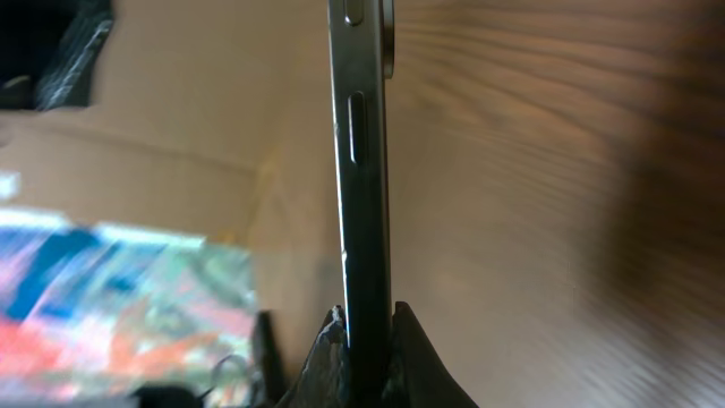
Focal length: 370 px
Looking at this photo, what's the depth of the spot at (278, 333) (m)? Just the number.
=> 0.551
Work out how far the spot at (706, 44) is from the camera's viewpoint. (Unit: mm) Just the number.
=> 134
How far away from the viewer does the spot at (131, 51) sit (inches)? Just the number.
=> 28.6
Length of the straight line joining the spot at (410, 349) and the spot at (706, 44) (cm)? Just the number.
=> 15.9
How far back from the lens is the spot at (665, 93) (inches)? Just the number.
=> 5.6
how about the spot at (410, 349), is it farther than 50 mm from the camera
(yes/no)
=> yes
